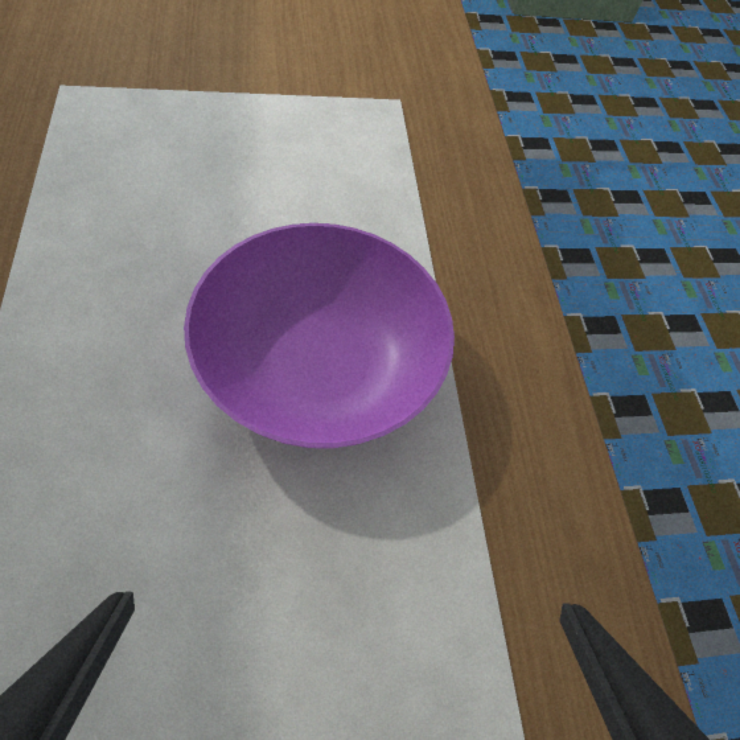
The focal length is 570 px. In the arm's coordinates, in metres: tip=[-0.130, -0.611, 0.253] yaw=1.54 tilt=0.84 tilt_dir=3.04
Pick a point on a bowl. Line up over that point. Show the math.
Bowl: at (319, 334)
Where the gripper would land if it went straight down: (315, 660)
Offset right in the picture ~ -0.012 m
Offset up in the picture ~ 0.219 m
Picture right, in the arm's axes = (cos(yaw), sin(yaw)) = (cos(1.54), sin(1.54)) = (0.031, 1.000)
Picture up, in the arm's axes = (-sin(yaw), cos(yaw)) = (-1.000, 0.031)
Move = offset right * picture right + offset up * picture up = -0.012 * (0.031, 1.000) + 0.219 * (-1.000, 0.031) = (-0.219, -0.005) m
Goal = tip + move = (-0.130, -0.611) + (-0.219, -0.005) = (-0.349, -0.616) m
Length of the move = sqrt((-0.219)**2 + (-0.005)**2) = 0.219 m
Lined up before moving (within 0.02 m)? 0.219 >= 0.02, so no
